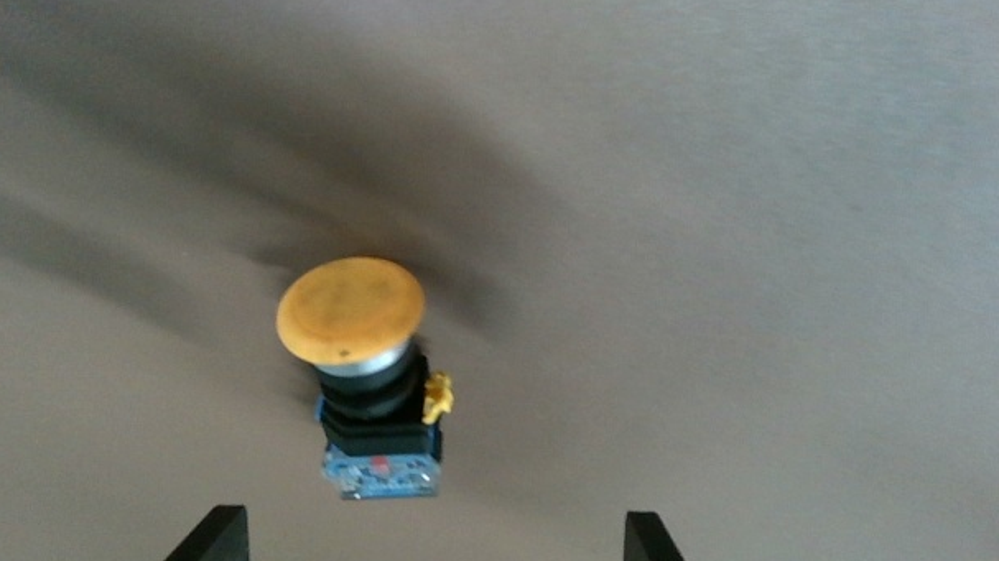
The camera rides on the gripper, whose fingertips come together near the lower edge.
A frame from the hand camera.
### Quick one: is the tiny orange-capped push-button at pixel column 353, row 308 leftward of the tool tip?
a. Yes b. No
a. Yes

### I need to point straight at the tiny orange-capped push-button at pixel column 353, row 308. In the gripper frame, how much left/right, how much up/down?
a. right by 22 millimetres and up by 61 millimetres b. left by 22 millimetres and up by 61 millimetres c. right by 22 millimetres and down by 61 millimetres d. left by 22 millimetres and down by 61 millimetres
b. left by 22 millimetres and up by 61 millimetres

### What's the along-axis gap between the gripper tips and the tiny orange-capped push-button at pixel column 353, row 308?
7 millimetres

